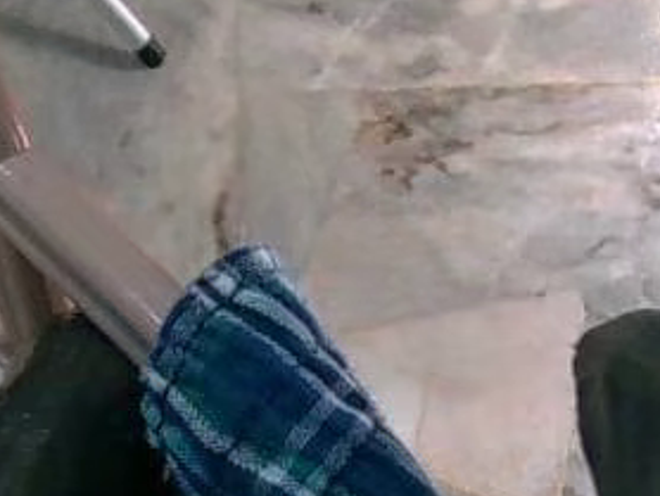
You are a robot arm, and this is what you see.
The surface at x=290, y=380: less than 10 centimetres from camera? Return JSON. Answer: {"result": true}
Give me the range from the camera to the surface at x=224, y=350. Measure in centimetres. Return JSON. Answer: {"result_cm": 7.7}
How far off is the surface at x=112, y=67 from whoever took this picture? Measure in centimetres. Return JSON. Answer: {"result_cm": 107.8}
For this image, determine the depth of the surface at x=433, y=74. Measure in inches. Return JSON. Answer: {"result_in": 52.2}
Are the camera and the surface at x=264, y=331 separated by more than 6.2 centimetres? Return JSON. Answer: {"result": true}
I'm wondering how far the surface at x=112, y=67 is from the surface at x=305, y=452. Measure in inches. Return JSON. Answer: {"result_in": 41.5}
